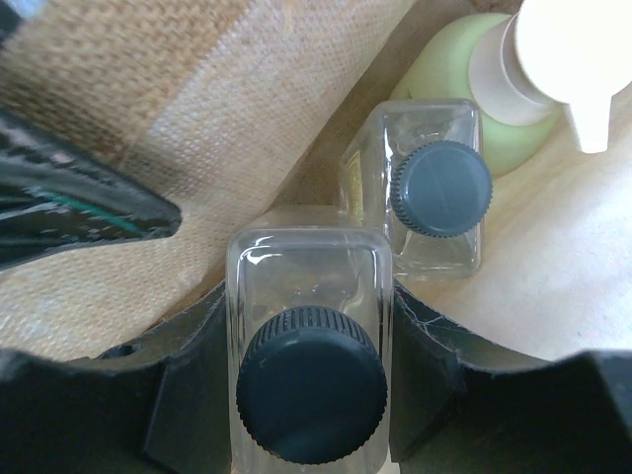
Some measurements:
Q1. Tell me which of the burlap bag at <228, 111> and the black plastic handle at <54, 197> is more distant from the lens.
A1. The burlap bag

